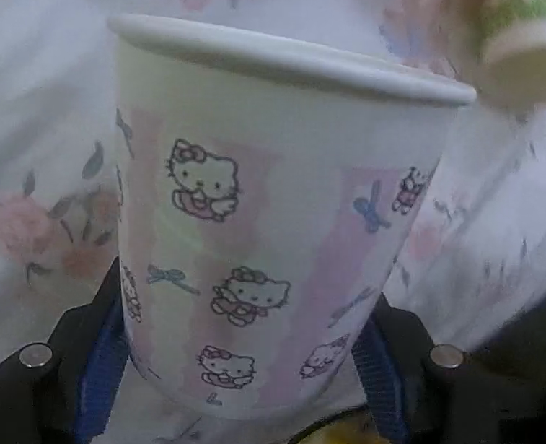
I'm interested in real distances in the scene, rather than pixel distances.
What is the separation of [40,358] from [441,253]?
0.673 feet

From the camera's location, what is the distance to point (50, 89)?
5.43 inches

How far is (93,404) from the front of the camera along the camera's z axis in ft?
0.253

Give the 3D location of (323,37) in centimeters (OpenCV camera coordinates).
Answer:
(2.4, -8.4, 19.2)

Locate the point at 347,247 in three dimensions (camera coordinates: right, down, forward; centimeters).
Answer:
(1.1, 0.4, 6.8)

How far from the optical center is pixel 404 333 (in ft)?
0.304

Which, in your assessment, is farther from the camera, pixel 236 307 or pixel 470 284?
pixel 470 284

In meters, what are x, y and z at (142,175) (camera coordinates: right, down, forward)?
(-0.020, -0.007, 0.066)

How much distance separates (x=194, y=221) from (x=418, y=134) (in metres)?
0.035

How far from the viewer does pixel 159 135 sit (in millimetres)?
59

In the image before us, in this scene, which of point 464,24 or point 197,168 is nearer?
point 197,168

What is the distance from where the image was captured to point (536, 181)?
0.276 meters

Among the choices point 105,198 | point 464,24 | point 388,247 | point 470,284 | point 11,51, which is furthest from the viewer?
point 470,284

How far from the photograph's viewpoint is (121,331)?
0.097 meters

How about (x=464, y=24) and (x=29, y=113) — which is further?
(x=464, y=24)

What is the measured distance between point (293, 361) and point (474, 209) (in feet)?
0.641

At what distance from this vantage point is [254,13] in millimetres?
175

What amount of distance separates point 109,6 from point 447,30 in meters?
0.186

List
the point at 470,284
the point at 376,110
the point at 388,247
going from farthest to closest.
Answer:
the point at 470,284 > the point at 388,247 > the point at 376,110

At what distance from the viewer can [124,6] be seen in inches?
5.79

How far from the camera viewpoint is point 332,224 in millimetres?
63

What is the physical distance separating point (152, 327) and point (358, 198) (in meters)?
0.046

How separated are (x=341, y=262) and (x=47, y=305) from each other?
0.123 m
